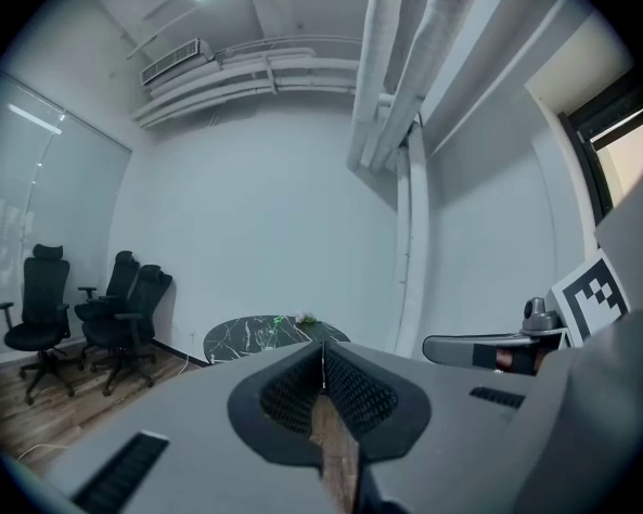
In this picture, how far from the camera is the spot at (342, 326)? Looks like 1.28 meters.
depth of the spot at (429, 254) Depth: 0.96 meters.
How far away does the table sit from the point where this was shot? It's roughly 0.79 meters from the lens.
